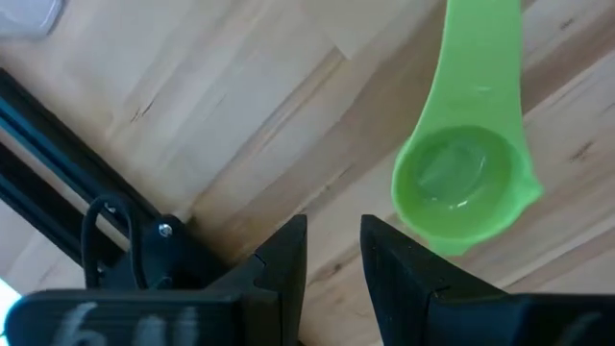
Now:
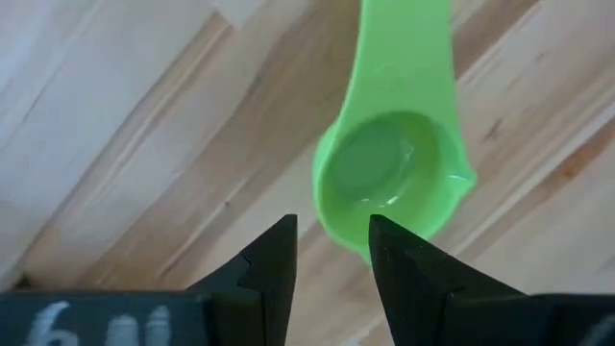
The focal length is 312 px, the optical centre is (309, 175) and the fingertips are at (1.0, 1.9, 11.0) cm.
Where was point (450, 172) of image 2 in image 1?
[517, 182]
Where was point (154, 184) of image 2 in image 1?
[281, 163]
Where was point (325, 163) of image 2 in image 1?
[400, 164]
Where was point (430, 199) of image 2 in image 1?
[497, 205]
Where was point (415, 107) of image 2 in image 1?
[483, 123]
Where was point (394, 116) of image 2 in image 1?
[466, 130]
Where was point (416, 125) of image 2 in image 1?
[488, 138]
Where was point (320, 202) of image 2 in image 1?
[396, 196]
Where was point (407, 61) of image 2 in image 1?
[478, 85]
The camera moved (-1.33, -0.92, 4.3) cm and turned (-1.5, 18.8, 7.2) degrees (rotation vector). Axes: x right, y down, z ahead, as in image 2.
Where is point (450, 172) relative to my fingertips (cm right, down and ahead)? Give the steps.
In image 1: (517, 182)
Lens distortion: small
With the camera's turn undone = (517, 182) rotated by (1.5, -18.8, -7.2) degrees = (391, 157)
Parallax in x = 391 − 450 = -59 px
Pixels from centre = 391 − 309 = 82 px
Depth = (focal length × move right − pixels from centre × move ahead) / parallax = (312 × (-1.33) − 82 × 4.3) / (-59) = (-414.96 − 352.6) / (-59) = -767.56 / (-59) = 13.0 cm
Right of the camera = (x − centre x) × depth / focal length = (450 − 309) × 13.0 / 312 = 5.9 cm
Down from the camera = (y − centre y) × depth / focal length = (172 − 175) × 13.0 / 312 = -0.1 cm
Offset = (right, down, depth) − fingertips = (5.9, -0.1, 13.0) − (1.0, 1.9, 11.0) = (4.9, -2.0, 2.0) cm
Is that point where the fingertips would close? no
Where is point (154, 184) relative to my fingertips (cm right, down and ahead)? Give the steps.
In image 1: (281, 163)
Lens distortion: small, but the parallax is too slight for a reliable depth
Depth ≈ 14.2 cm
Right of the camera = (x − centre x) × depth / focal length = (154 − 309) × 14.2 / 312 = -7.1 cm
Down from the camera = (y − centre y) × depth / focal length = (184 − 175) × 14.2 / 312 = 0.4 cm
Offset = (right, down, depth) − fingertips = (-7.1, 0.4, 14.2) − (1.0, 1.9, 11.0) = (-8.1, -1.5, 3.2) cm
Is that point where the fingertips would close? no
